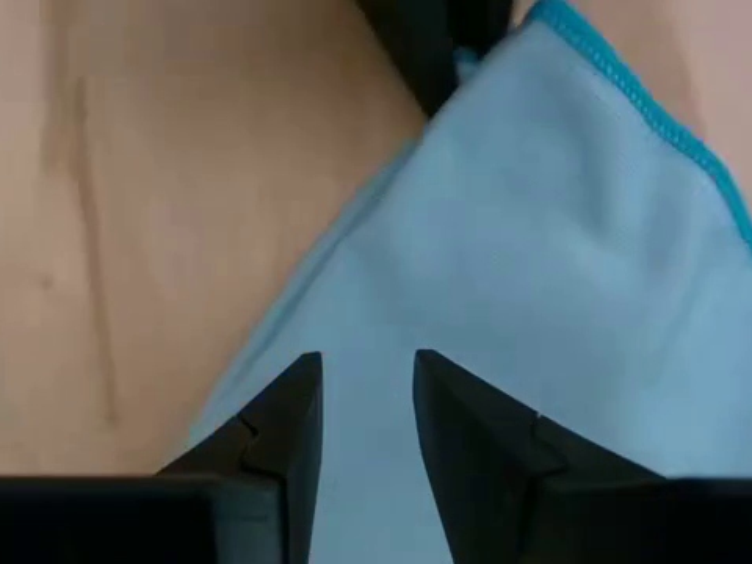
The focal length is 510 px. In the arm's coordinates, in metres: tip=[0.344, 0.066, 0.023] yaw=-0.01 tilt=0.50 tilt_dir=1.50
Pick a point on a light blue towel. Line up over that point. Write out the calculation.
Light blue towel: at (550, 251)
Spot straight below the gripper: (350, 366)
Offset right in the picture ≈ 0.059 m
Offset up in the picture ≈ 0.034 m
Picture right, in the arm's axes = (cos(yaw), sin(yaw)) = (cos(-0.01), sin(-0.01)) = (1.000, -0.010)
Picture up, in the arm's axes = (-sin(yaw), cos(yaw)) = (0.010, 1.000)
Move = offset right · picture right + offset up · picture up = 0.059 · (1.000, -0.010) + 0.034 · (0.010, 1.000) = (0.059, 0.033) m
New position = tip + move = (0.344, 0.066) + (0.059, 0.033) = (0.403, 0.099) m
Length of the move = √(0.059² + 0.033²) = 0.068 m
Lined up before the move (within 0.02 m)? 0.068 ≥ 0.02, so no
